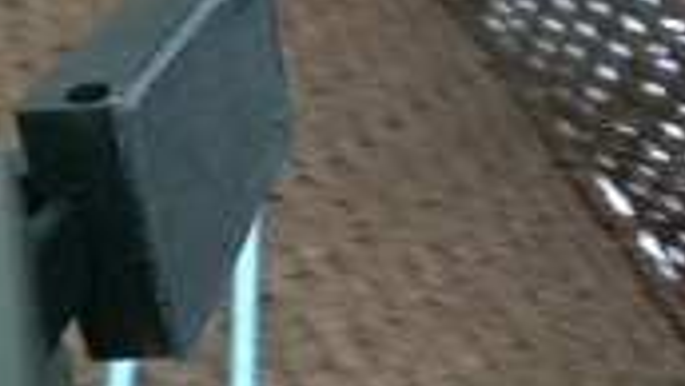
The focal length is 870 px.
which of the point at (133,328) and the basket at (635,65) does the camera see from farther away basket at (635,65)
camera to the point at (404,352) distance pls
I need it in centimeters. 24.6
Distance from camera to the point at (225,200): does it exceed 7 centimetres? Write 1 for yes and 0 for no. 1
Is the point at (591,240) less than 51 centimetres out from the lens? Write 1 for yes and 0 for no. 1
